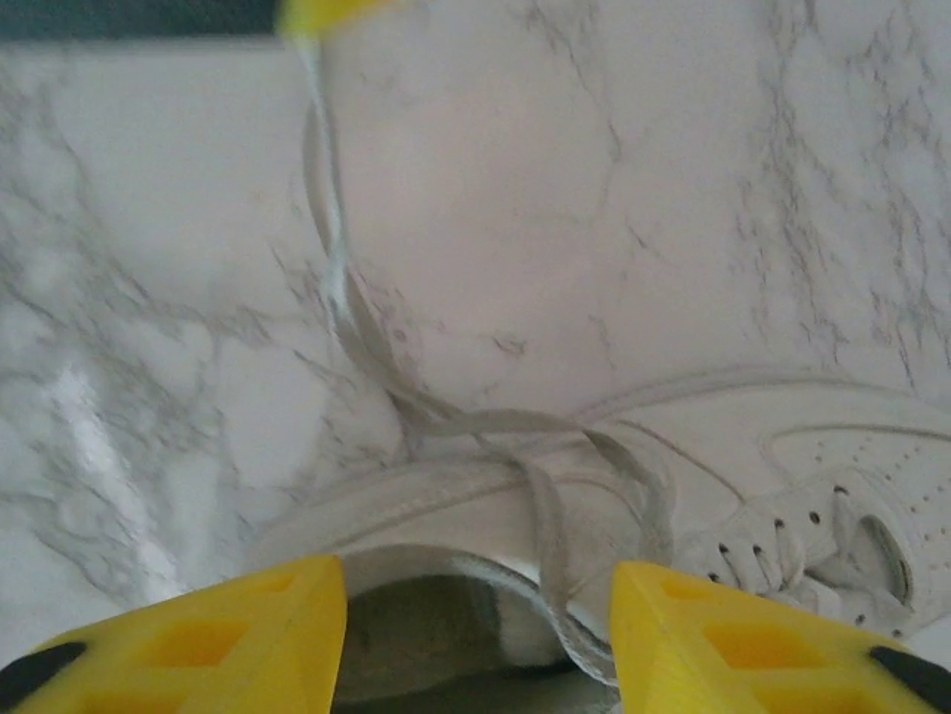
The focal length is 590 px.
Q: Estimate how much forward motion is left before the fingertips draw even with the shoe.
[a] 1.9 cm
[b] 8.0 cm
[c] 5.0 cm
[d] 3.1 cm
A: b
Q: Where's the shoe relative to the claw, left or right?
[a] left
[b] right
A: b
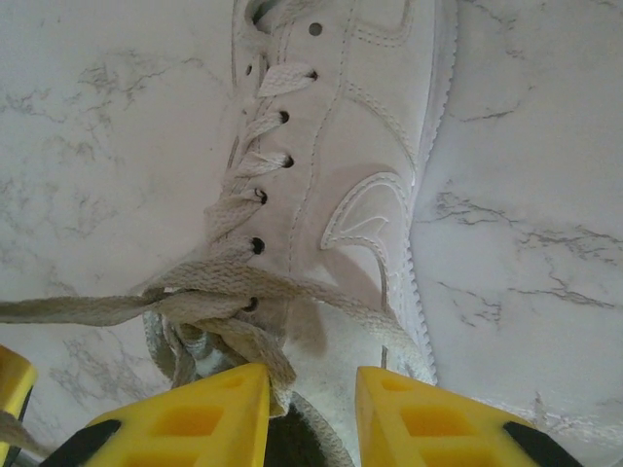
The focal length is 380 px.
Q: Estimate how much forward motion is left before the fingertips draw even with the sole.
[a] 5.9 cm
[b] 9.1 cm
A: b
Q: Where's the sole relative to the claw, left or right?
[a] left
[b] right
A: b
